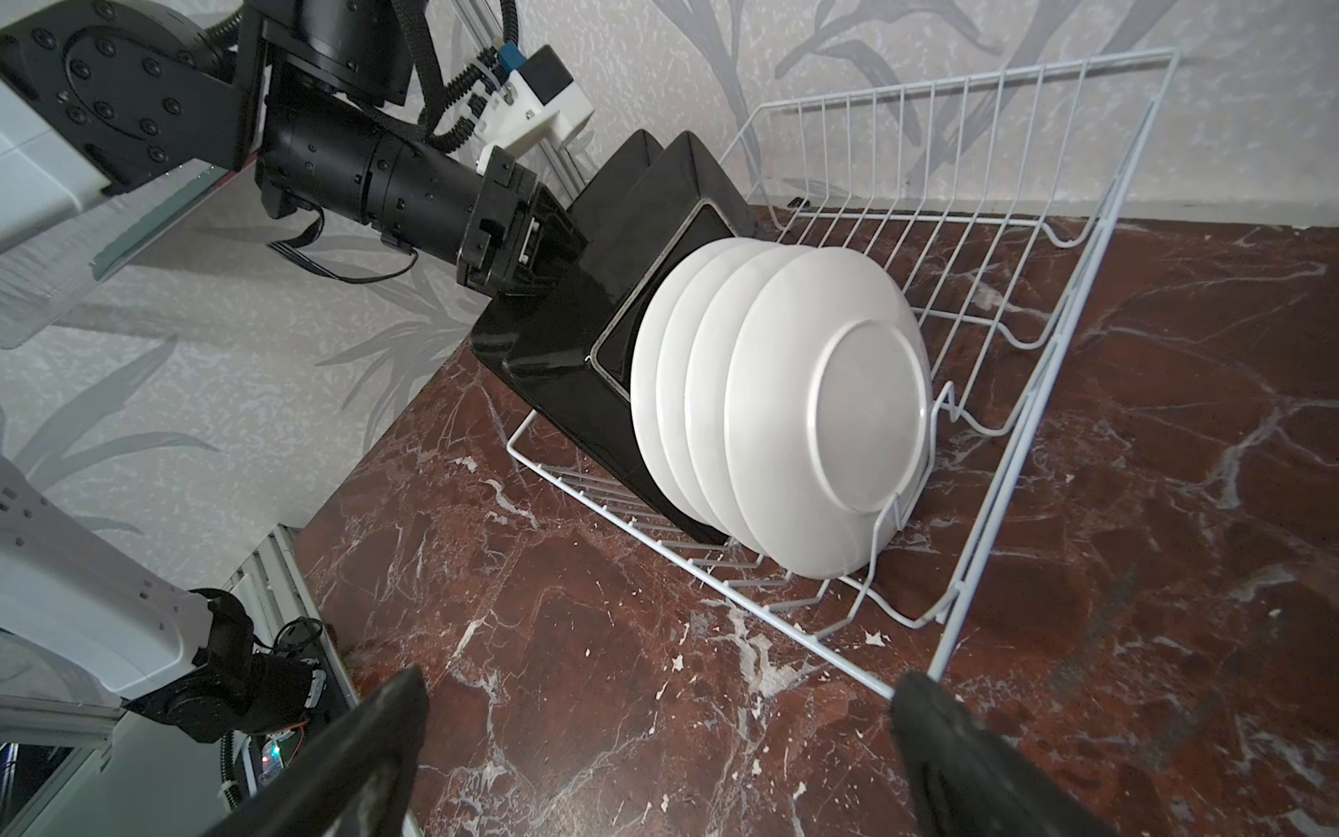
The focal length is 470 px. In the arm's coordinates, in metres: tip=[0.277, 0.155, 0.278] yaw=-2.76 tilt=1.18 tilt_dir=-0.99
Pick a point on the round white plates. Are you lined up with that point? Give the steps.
Round white plates: at (825, 406)
Where the gripper would land if lowered vertically: (831, 774)
Error right in the image ≈ 0.051 m
Error up in the image ≈ 0.156 m
Image right, in the arm's axes = (cos(yaw), sin(yaw)) = (cos(-2.76), sin(-2.76)) = (-0.928, -0.372)
Image up, in the arm's axes = (-sin(yaw), cos(yaw)) = (0.372, -0.928)
Move = error right * image right + error up * image up = 0.051 * (-0.928, -0.372) + 0.156 * (0.372, -0.928) = (0.011, -0.164) m
Goal = tip + move = (0.277, 0.155) + (0.011, -0.164) = (0.288, -0.009) m
Length of the move = sqrt(0.011^2 + (-0.164)^2) = 0.164 m
Lined up (within 0.02 m)? 0.164 >= 0.02, so no
